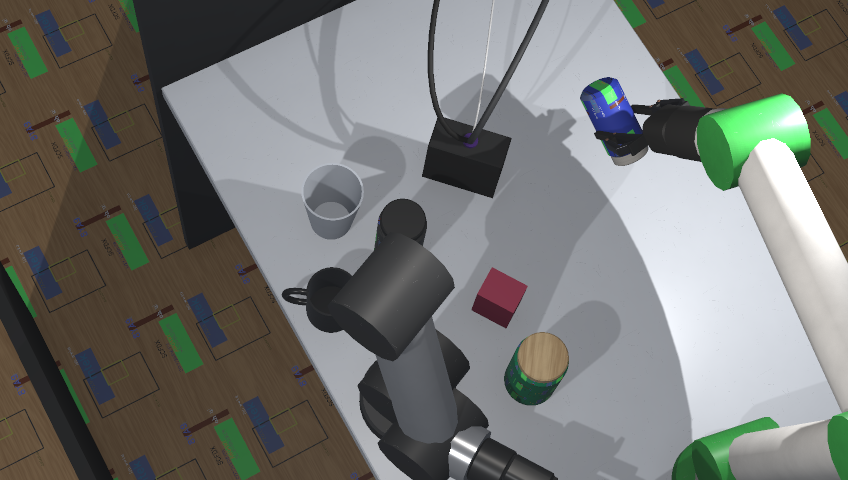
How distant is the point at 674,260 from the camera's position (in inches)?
86.42

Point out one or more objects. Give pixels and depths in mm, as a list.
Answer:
- mug (320, 297): 2121 mm

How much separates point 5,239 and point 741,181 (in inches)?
66.87

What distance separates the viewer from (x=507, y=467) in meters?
1.91

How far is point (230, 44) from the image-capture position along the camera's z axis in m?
2.22

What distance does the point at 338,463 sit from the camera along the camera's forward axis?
2.77 m

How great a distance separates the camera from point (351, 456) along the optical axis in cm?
277.3

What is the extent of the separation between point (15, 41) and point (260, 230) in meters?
1.16

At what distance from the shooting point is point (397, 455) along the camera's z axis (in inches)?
76.64

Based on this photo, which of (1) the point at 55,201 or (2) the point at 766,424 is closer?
(2) the point at 766,424

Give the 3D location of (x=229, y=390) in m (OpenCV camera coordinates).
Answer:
(-0.388, 0.301, 2.800)

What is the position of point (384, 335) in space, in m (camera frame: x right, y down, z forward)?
(-0.047, 0.114, 1.672)

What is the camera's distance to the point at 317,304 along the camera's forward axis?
2.12 meters

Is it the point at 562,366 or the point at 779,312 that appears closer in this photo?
the point at 562,366

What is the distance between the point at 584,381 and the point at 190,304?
1.04 meters

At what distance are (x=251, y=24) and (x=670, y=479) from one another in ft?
3.11

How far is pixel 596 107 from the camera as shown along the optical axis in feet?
6.59

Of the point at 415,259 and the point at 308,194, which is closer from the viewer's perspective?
the point at 415,259
